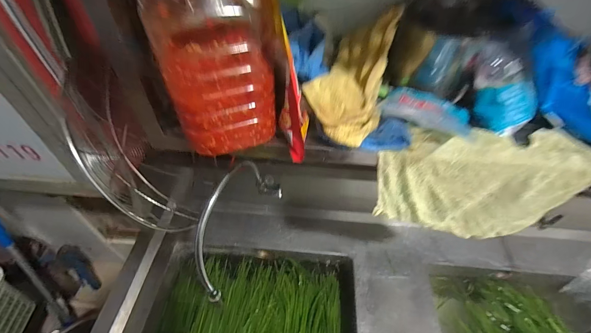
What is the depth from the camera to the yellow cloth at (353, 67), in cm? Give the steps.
Opposite edges: (394, 5), (363, 147)
True size across the line of sight ≈ 19.8 cm
Size in the image = √((394 − 363)² + (147 − 5)²) = 145 px
Focal length ≈ 280 px
Depth = focal length × true size ÷ size in the image = 280 × 19.8 ÷ 145 = 38.2 cm
